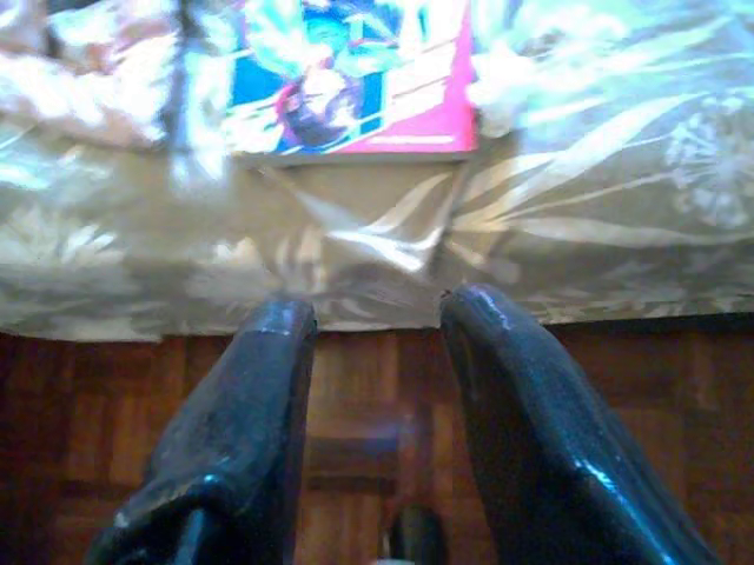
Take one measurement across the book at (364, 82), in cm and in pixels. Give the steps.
True size: about 15.8 cm
Edges: (233, 82), (469, 82)
Apparent size = 469 - 233 = 236 px
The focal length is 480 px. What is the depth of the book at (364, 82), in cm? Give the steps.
Distance from the camera = focal length * true size / apparent size = 480 * 15.8 / 236 = 32.1 cm
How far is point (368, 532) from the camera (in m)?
0.685
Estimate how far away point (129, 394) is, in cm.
81.9
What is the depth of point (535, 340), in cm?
7.2
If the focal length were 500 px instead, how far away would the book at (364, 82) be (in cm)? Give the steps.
Distance from the camera = focal length * true size / apparent size = 500 * 15.8 / 236 = 33.5 cm
